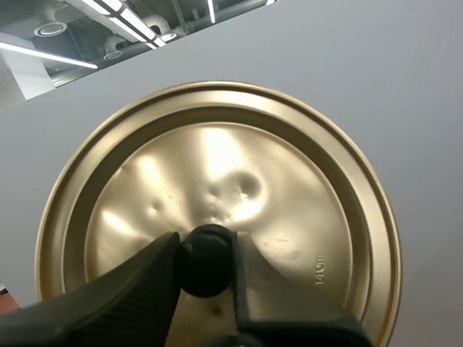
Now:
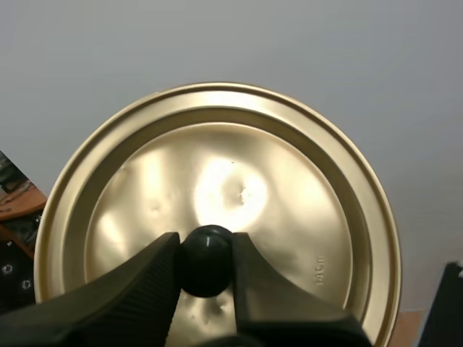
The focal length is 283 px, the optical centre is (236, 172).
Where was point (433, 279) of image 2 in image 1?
out of view
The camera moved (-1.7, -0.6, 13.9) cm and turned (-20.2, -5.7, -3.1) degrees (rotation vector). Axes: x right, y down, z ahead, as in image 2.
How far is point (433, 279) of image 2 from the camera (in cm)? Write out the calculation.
Same point in image 1: out of view, so can't triangulate
Depth by eye ≈ 49.9 cm
